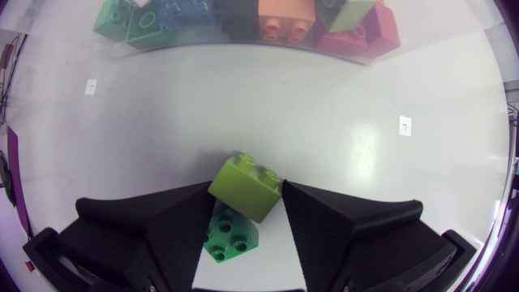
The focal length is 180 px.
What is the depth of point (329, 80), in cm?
11.3
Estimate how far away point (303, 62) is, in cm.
11.4
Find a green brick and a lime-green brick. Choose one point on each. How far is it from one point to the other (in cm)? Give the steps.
Green brick: pixel (244, 186), depth ≈ 10.6 cm
Lime-green brick: pixel (341, 17), depth ≈ 6.2 cm
Difference across the image ≈ 9.3 cm
Depth difference = 10.6 − 6.2 = 4.4 cm
Total distance = √(difference across the image² + depth difference²) = √(9.3² + 4.4²) = 10.3 cm
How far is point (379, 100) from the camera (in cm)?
11.2
